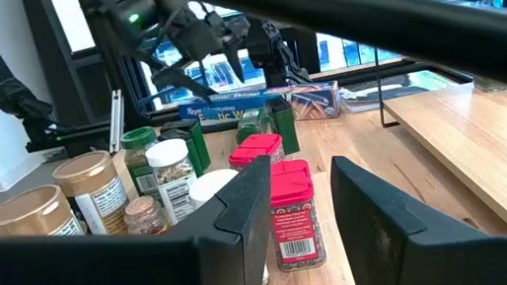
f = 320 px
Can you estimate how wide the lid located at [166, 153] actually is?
44 mm.
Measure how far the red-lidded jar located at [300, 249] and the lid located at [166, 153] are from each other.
170 mm.
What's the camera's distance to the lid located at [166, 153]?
343 mm.
